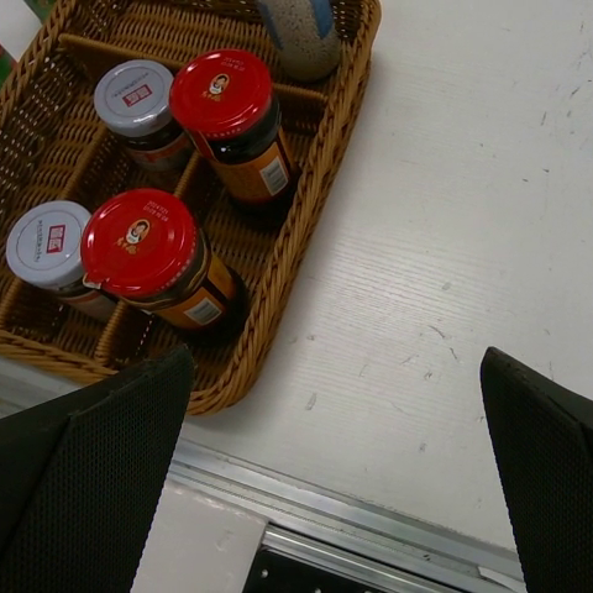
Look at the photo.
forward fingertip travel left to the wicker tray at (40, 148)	31.1 centimetres
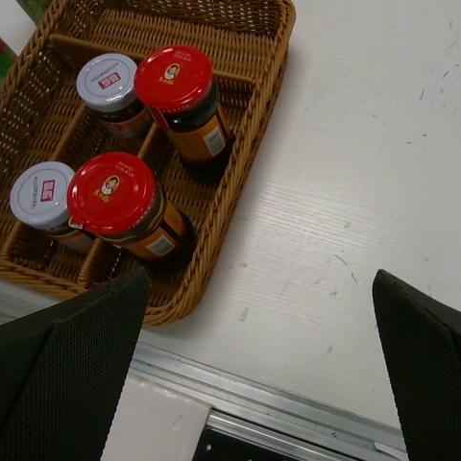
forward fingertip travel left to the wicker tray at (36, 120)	31.4 centimetres
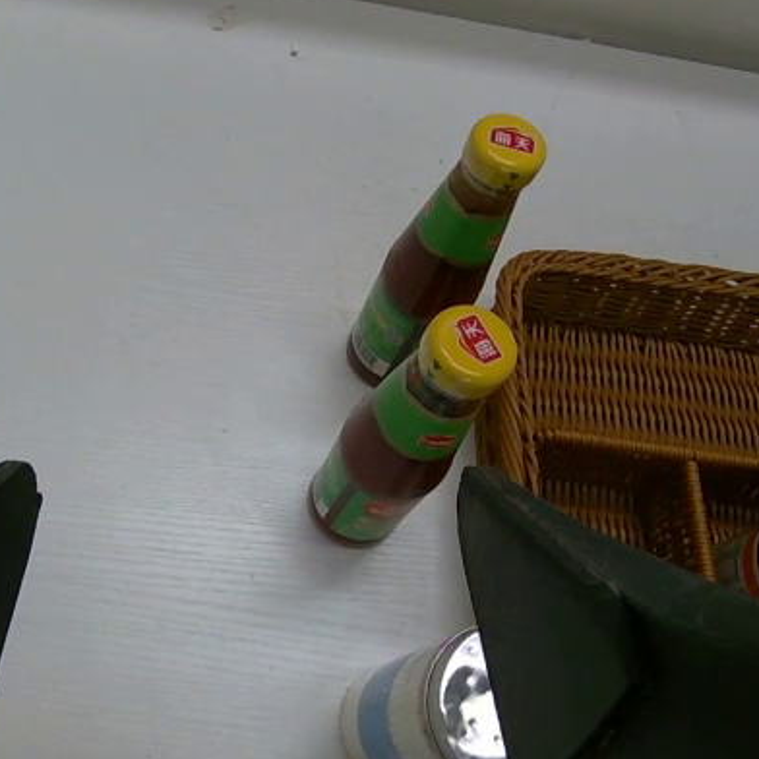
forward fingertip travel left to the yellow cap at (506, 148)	19.6 centimetres
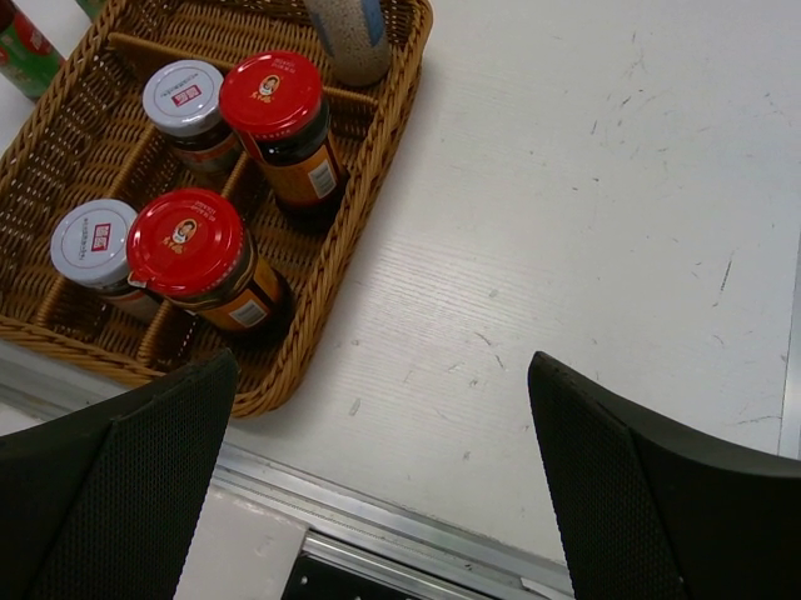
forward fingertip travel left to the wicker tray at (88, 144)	31.9 centimetres
